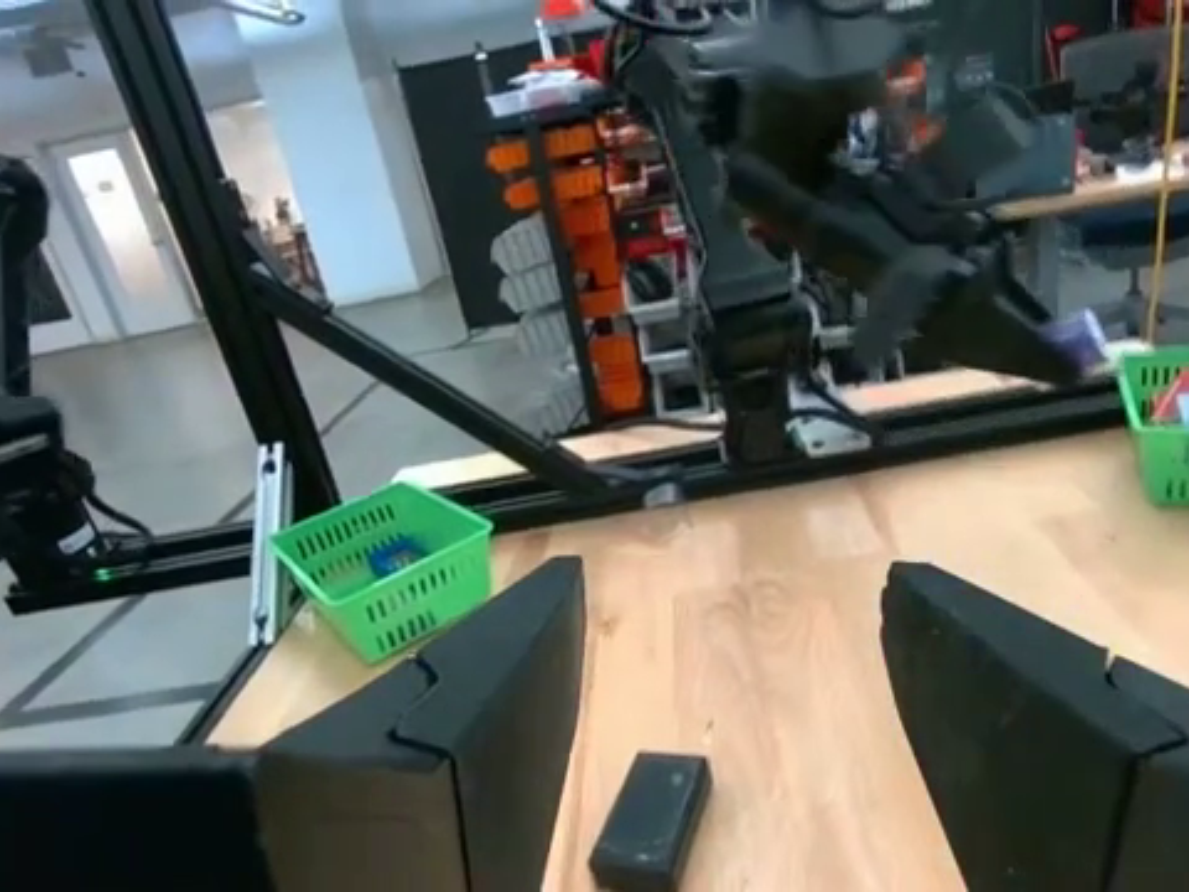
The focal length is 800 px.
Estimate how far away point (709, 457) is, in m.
0.662
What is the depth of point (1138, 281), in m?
3.030
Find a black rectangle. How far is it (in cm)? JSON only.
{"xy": [650, 818], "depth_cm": 32.9}
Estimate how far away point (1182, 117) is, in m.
2.476
